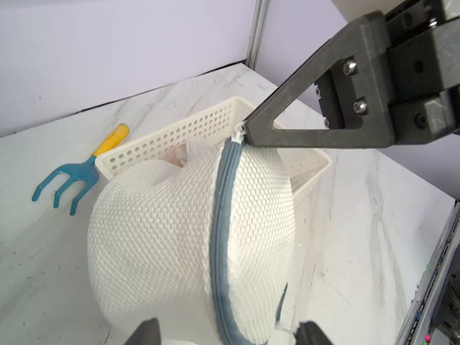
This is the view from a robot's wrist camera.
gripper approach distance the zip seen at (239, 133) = 3.7 inches
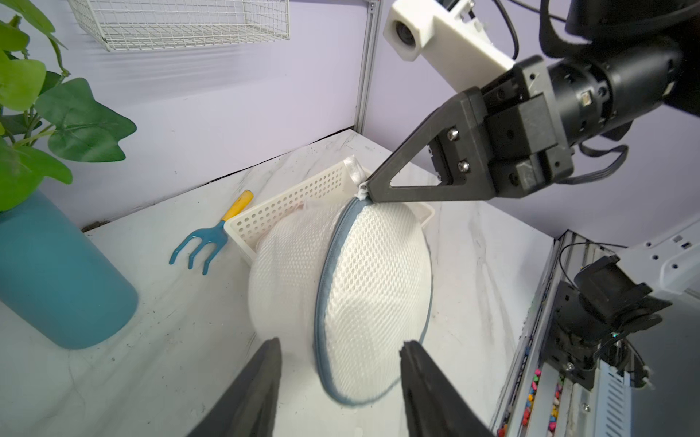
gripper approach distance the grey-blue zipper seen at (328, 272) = 2.5 inches
